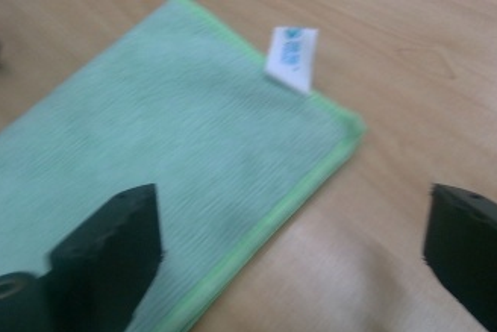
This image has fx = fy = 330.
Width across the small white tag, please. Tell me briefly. Around 1.9cm across.
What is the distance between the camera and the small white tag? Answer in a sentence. I'd estimate 15.1cm.
